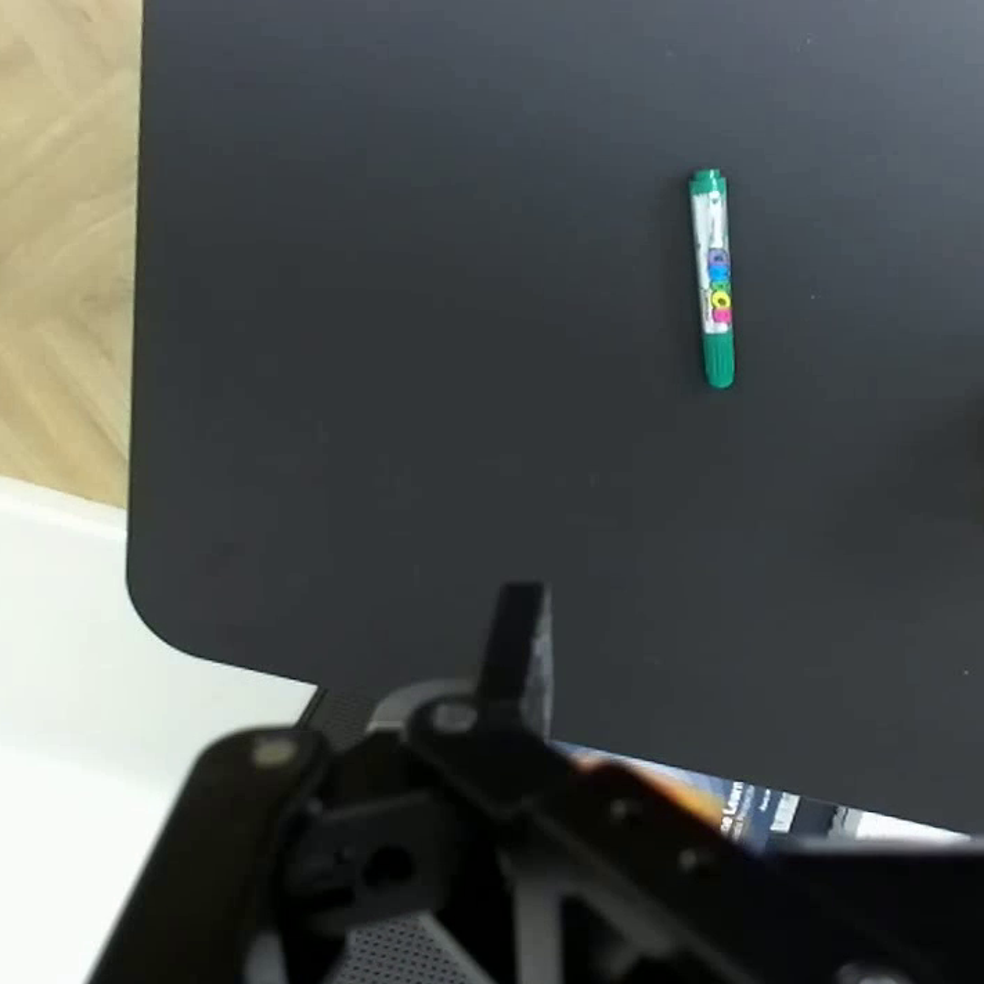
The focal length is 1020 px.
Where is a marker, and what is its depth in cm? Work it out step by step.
Pixel: (709, 181)
Edge pixels: (706, 171), (724, 386)
Span in pixels = √((724 − 706)² + (386 − 171)²) = 216 px
Physical span ≈ 11.6 cm
Distance = focal length × physical span ÷ span in pixels = 1020 × 11.6 ÷ 216 = 54.8 cm
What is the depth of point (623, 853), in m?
0.087
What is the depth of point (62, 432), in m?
1.437
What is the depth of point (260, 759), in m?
0.105
